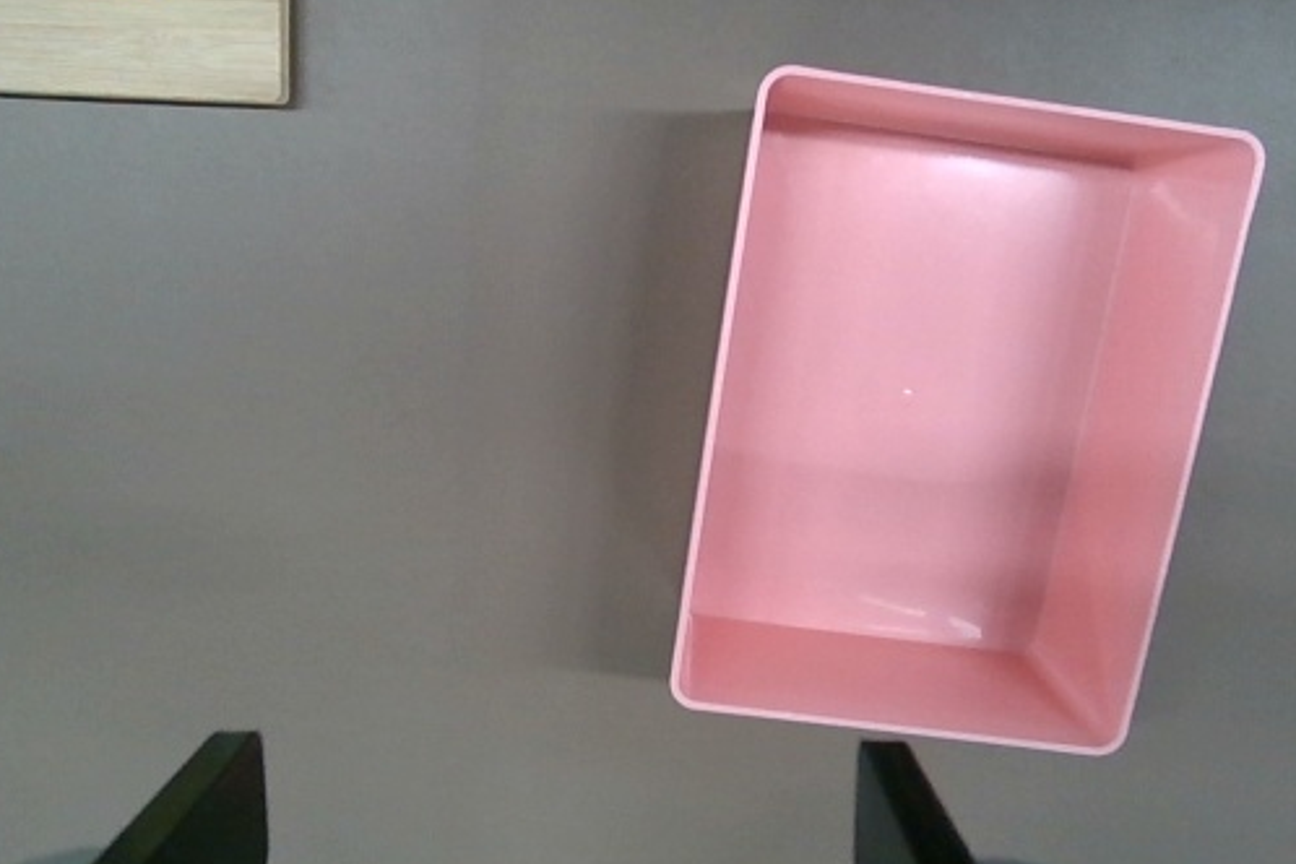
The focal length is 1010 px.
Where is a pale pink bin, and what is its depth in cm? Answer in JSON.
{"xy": [979, 290], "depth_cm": 57.6}
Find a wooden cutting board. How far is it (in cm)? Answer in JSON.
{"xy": [14, 24], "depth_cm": 54.0}
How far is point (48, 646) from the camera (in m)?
0.62
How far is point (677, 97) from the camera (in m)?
0.56
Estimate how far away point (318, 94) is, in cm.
55.8
